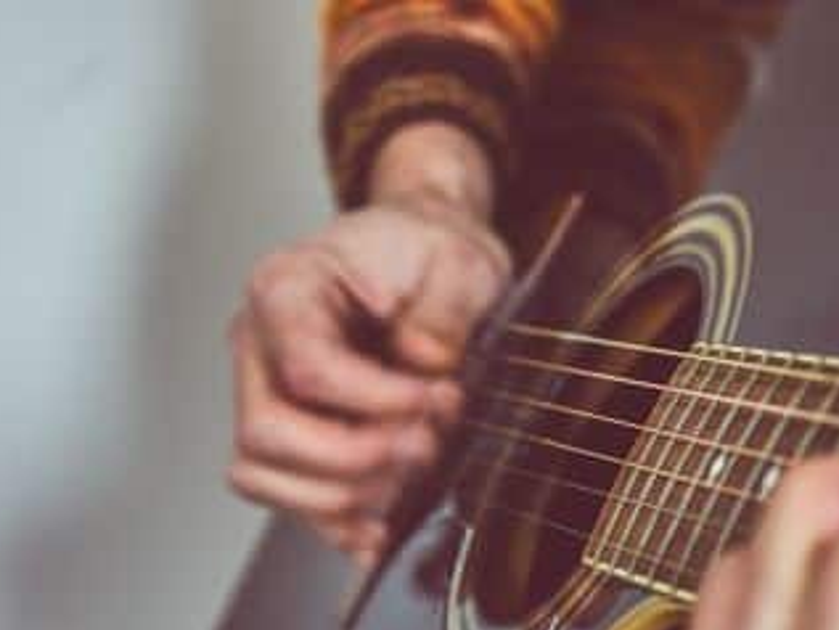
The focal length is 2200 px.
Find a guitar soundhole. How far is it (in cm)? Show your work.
Location: (565, 443)
Opposite edges: (477, 610), (665, 271)
Span in pixels = √((665 − 477)² + (610 − 271)²) = 388 px
Actual span ≈ 10.4 cm
Depth = focal length × actual span ÷ span in pixels = 2200 × 10.4 ÷ 388 = 59.0 cm
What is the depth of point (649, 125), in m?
0.833
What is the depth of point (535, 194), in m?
0.821
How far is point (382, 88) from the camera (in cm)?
76.4
